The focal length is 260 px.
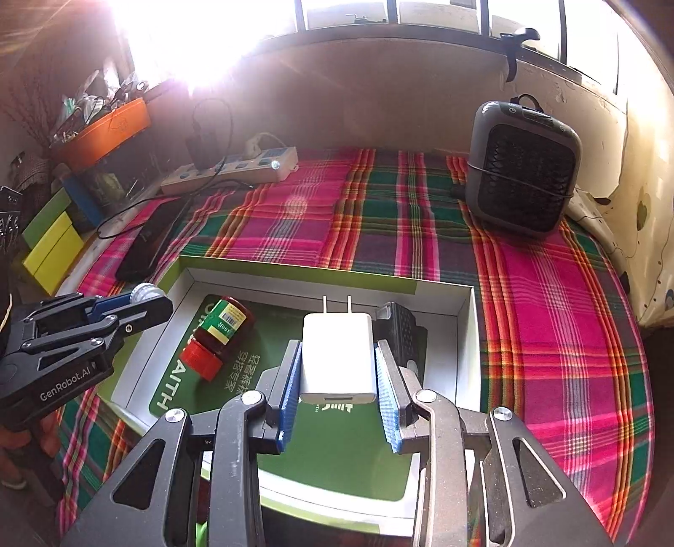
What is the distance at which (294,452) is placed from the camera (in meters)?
0.128

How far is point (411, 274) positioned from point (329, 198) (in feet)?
0.470

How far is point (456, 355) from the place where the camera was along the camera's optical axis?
0.155 metres

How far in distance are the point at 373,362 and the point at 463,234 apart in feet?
0.607

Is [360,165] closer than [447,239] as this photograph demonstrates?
No

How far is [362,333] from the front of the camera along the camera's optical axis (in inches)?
4.47

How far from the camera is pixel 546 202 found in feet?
0.590

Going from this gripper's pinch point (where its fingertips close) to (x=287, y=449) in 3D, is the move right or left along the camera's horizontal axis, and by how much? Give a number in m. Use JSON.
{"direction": "left", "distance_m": 0.030}

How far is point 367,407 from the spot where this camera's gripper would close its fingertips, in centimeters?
4.5

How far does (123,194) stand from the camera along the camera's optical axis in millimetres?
398

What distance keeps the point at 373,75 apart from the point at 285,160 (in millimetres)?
191

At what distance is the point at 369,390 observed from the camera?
0.098 m

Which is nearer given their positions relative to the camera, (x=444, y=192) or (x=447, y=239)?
(x=447, y=239)

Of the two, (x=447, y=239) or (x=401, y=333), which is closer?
(x=401, y=333)

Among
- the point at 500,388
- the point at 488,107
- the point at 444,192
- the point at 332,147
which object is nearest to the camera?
the point at 500,388

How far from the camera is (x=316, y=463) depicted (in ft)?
0.404

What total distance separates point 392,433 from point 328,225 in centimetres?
21.9

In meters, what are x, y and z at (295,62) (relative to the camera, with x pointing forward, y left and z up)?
(0.297, 0.063, 0.349)

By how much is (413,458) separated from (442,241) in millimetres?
187

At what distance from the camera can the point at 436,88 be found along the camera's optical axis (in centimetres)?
28.1

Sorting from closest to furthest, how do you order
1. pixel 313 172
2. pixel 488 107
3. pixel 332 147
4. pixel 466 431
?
pixel 466 431
pixel 488 107
pixel 313 172
pixel 332 147

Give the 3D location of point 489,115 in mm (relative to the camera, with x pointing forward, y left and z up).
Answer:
(166, -139, 149)

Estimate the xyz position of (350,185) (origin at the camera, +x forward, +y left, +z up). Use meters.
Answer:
(0.311, -0.019, 0.122)

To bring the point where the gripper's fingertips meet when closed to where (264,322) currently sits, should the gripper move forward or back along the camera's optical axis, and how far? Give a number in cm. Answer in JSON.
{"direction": "forward", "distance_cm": 6.0}

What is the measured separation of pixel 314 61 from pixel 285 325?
388mm

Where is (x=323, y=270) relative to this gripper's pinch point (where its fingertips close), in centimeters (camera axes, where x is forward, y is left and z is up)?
(4.4, 0.9, 4.4)

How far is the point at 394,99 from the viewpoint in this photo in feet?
1.038
